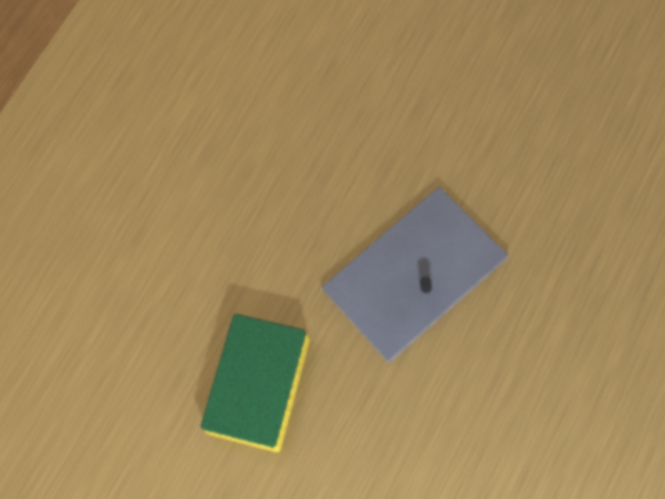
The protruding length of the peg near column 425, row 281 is 1.5 cm.
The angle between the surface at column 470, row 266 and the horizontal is 0°.
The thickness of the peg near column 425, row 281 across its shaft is 0.9 cm.
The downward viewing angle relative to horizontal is 70°.
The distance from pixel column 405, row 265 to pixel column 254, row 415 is 15.8 cm.
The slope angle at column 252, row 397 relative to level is 0°.
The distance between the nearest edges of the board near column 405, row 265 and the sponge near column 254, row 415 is 3.1 cm.
